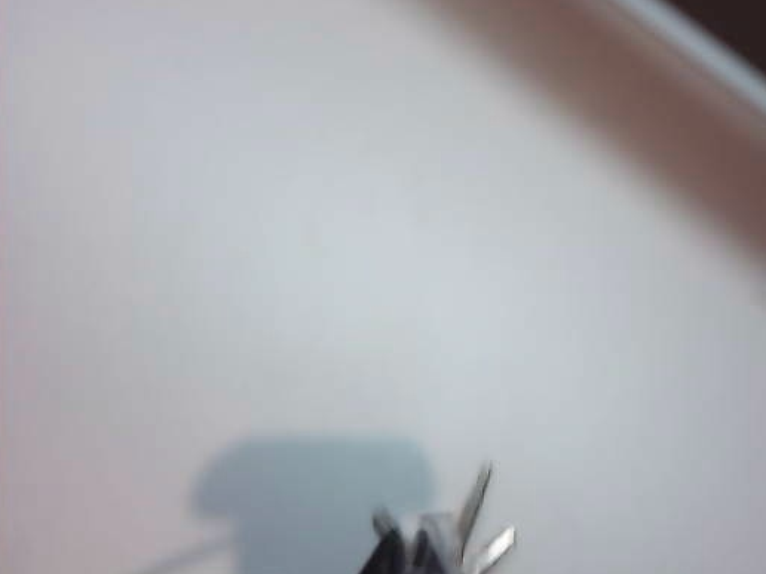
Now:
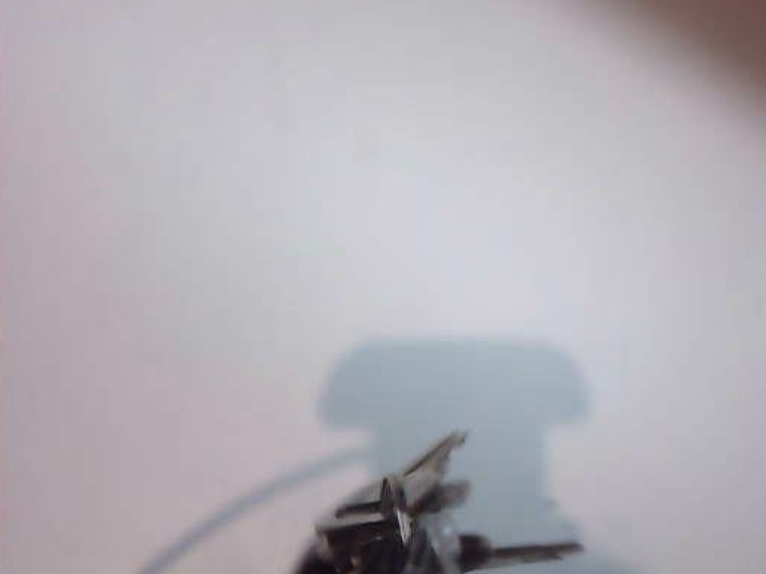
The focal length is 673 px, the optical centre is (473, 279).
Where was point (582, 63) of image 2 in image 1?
[624, 209]
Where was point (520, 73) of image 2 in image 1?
[582, 210]
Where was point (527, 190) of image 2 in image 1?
[586, 295]
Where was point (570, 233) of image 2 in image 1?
[615, 330]
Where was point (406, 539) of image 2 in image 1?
on the gripper
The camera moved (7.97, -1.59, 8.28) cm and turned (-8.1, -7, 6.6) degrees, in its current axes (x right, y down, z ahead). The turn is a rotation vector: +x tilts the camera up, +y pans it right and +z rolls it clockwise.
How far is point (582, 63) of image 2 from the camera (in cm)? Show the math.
Same point in image 1: (624, 209)
Lens distortion: small
Corrected for the turn = (624, 209) rotated by (8.1, 7, -6.6) degrees = (703, 83)
Shift in x = 703 - 582 = 121 px
Pixels from centre = 703 - 473 = 230 px
Depth = (focal length * move right - pixels from centre * move ahead) / shift = (673 * 7.97 - 230 * 8.28) / 121 = (5363.81 - 1904.4) / 121 = 3459.41 / 121 = 28.6 cm
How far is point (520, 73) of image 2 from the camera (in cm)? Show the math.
Same point in image 1: (582, 210)
Lens distortion: small
Corrected for the turn = (582, 210) rotated by (8.1, 7, -6.6) degrees = (658, 91)
Shift in x = 658 - 520 = 138 px
Pixels from centre = 658 - 473 = 185 px
Depth = (focal length * move right - pixels from centre * move ahead) / shift = (673 * 7.97 - 185 * 8.28) / 138 = (5363.81 - 1531.8) / 138 = 3832.01 / 138 = 27.8 cm
